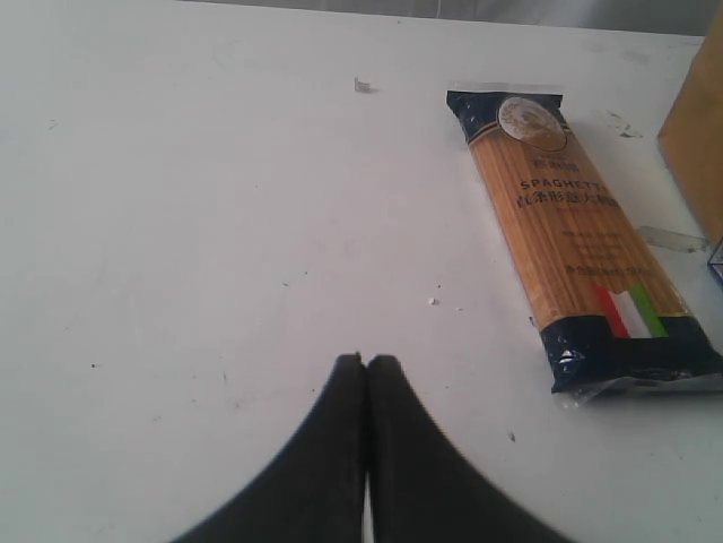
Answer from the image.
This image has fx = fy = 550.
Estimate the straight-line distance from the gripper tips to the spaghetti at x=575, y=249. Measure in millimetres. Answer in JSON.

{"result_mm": 270}

